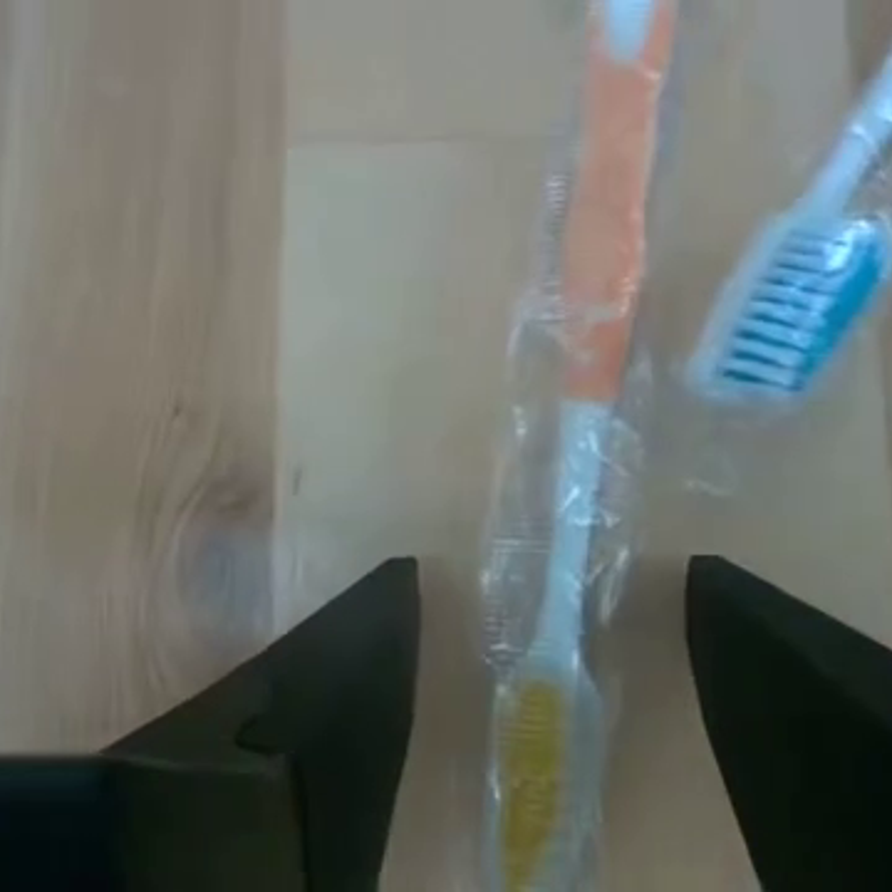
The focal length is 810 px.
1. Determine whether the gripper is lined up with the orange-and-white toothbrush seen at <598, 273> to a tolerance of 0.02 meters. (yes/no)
no
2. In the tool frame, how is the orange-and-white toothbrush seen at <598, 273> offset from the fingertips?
right by 0.004 meters; up by 0.042 meters; forward by 0.007 meters
